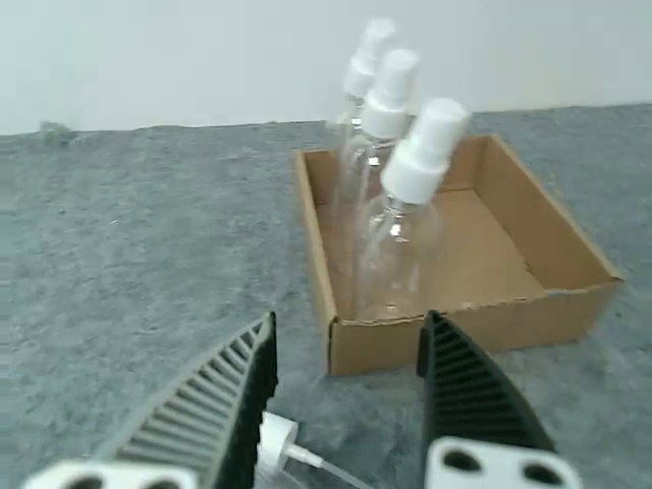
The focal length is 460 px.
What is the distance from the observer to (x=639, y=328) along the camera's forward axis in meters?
0.24

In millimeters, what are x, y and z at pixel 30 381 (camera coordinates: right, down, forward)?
(-154, 70, 241)

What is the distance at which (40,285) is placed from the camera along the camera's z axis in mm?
287

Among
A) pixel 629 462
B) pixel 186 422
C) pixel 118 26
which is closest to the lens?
pixel 186 422

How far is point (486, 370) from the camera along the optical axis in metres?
0.10

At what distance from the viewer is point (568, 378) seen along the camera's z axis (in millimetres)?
226

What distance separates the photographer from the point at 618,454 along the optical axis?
0.20m

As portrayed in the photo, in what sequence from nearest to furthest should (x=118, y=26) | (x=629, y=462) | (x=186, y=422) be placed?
(x=186, y=422) < (x=629, y=462) < (x=118, y=26)

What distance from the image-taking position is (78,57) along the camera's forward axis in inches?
15.10

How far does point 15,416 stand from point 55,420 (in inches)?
0.85

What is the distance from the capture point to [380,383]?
8.95 inches

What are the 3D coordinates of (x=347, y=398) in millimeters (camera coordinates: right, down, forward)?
(11, 73, 223)

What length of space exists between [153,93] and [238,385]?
380mm

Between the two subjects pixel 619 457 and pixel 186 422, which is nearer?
pixel 186 422

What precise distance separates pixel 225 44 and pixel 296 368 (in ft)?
0.93

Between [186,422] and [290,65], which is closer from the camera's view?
[186,422]

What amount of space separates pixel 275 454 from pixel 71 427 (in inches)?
4.07

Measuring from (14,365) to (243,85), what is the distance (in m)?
0.28

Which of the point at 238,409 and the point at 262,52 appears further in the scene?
the point at 262,52

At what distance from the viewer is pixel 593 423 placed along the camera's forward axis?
8.31 inches

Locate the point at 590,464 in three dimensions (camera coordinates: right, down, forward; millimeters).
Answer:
(116, 94, 200)

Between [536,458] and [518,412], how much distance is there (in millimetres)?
13

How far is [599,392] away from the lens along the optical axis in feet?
0.72
